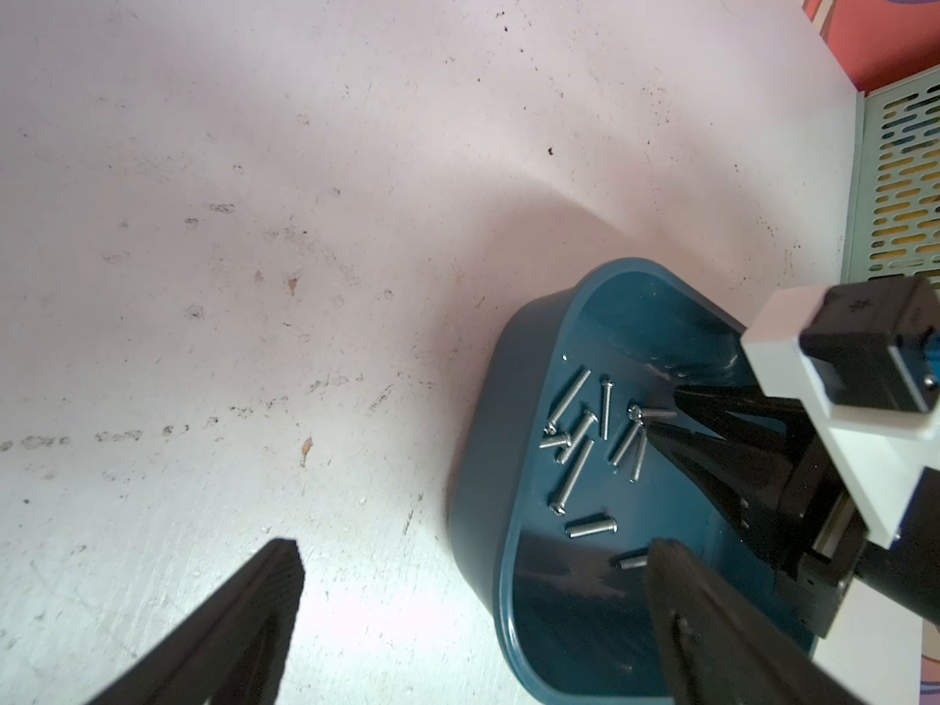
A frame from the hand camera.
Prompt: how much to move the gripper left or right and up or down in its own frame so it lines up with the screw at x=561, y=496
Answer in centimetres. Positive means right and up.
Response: (5.0, -9.0)

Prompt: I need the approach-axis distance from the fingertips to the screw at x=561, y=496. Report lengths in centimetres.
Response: 10.1

